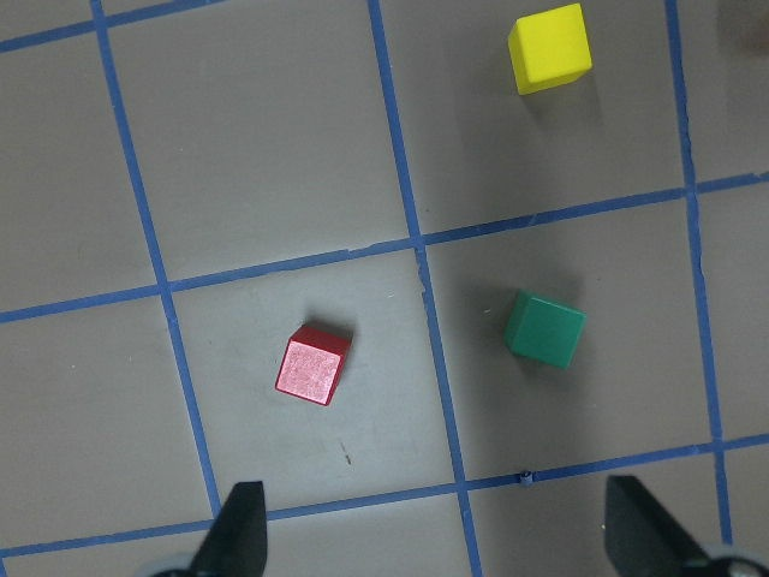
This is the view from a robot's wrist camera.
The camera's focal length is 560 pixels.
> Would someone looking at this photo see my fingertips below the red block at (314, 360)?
yes
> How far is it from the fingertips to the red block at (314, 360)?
315 mm
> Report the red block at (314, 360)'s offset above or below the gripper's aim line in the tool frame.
35 mm down
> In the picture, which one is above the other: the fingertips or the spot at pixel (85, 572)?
the fingertips
